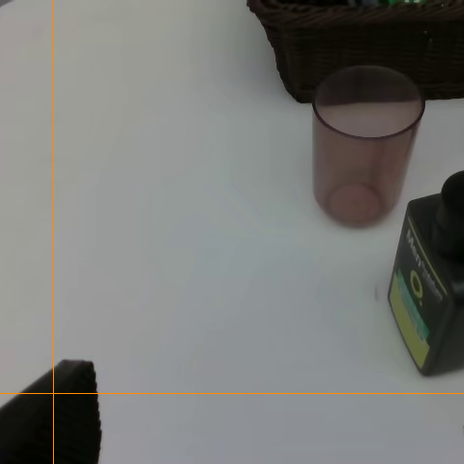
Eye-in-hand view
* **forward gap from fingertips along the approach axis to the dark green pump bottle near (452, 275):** 13.8 centimetres
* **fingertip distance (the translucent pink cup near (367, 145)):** 23.5 centimetres
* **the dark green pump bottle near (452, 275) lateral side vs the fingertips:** Right
